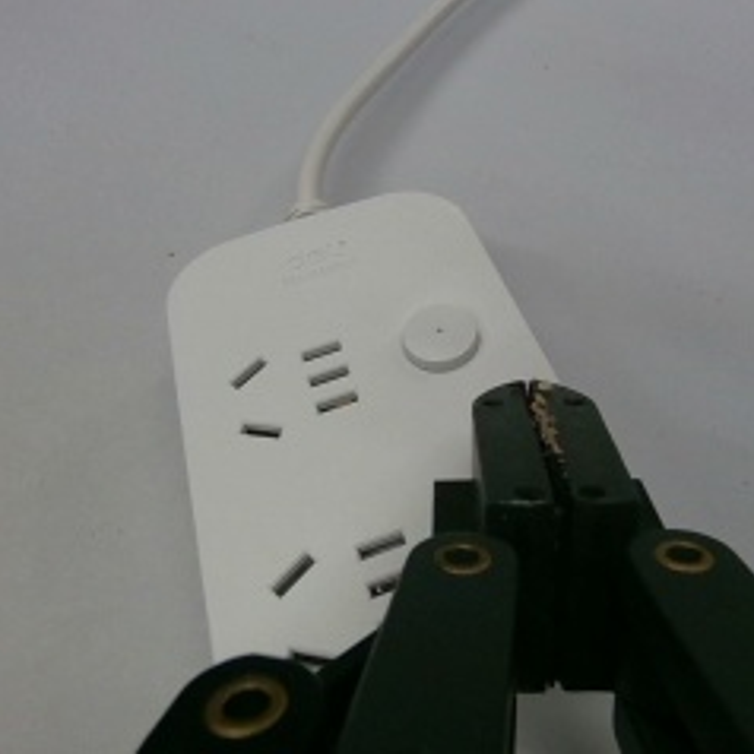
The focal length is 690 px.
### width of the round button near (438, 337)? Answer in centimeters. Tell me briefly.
In reality, the round button near (438, 337) is 1.4 centimeters wide.

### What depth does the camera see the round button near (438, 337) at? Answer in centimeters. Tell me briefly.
The distance from the camera to the round button near (438, 337) is 12.9 centimeters.

